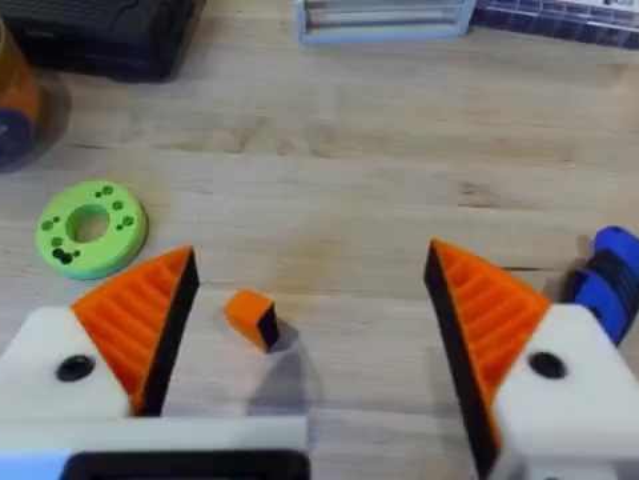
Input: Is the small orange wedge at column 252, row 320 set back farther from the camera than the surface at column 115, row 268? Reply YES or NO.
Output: NO
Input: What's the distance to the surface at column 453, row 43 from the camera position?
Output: roughly 530 millimetres
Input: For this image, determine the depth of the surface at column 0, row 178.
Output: roughly 449 millimetres
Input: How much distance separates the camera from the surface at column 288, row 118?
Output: roughly 485 millimetres
